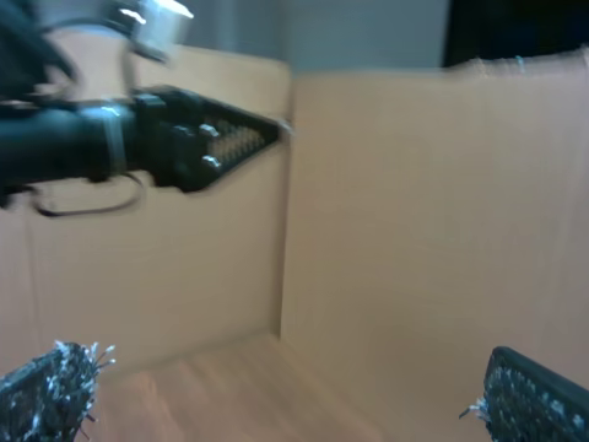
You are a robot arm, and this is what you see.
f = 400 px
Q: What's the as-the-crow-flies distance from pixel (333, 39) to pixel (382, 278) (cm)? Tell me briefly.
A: ~321 centimeters
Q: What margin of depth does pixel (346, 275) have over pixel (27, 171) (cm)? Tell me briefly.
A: Approximately 66 centimeters.
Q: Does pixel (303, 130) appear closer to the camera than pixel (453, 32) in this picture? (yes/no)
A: Yes.
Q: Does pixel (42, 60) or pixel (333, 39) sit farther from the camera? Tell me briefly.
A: Pixel (333, 39), by depth.
